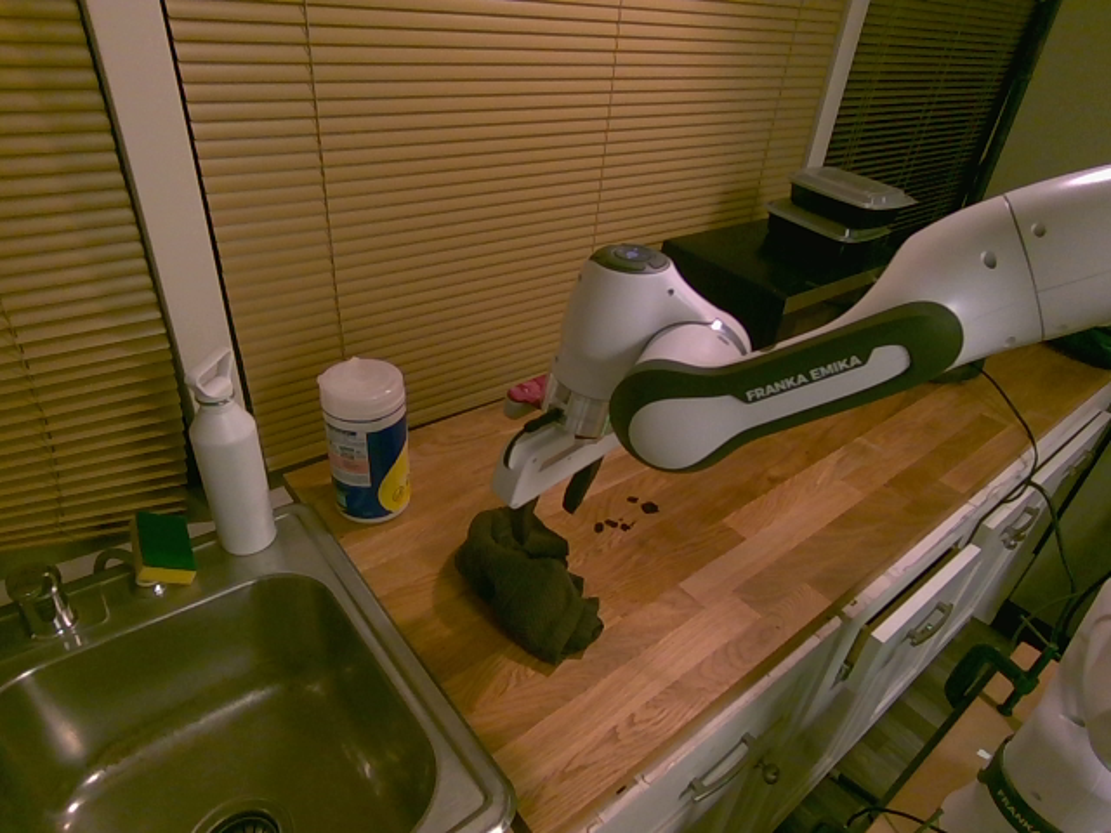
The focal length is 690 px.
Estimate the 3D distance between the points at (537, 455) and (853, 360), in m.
0.292
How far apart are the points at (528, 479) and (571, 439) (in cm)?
6.0
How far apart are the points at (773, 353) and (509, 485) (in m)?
0.285
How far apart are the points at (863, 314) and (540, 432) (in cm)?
30.3
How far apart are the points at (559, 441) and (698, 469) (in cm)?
16.1
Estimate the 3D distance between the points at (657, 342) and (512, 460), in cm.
17.5
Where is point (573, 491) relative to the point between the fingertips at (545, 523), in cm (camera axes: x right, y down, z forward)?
3.3, -3.6, 0.9
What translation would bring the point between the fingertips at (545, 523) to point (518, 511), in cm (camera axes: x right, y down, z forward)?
-2.9, -2.3, -6.7
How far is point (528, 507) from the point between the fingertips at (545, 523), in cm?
9.4
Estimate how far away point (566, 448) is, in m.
0.700
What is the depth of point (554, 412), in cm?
67.2
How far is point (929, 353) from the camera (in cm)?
47.4
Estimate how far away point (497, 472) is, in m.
0.679
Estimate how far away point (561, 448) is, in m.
0.685
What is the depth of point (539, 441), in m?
0.659
